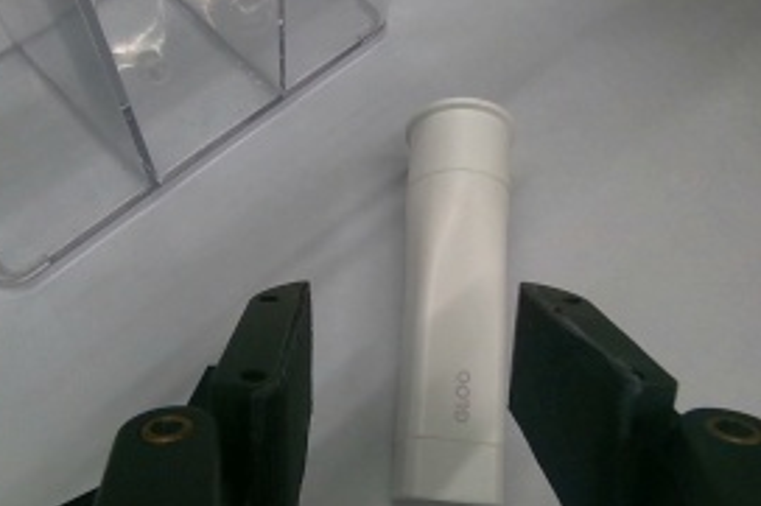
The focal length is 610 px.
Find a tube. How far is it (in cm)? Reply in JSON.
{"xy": [449, 451], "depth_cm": 12.6}
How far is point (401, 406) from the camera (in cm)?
13.2
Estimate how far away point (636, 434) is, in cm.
7.4
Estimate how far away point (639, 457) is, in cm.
7.5
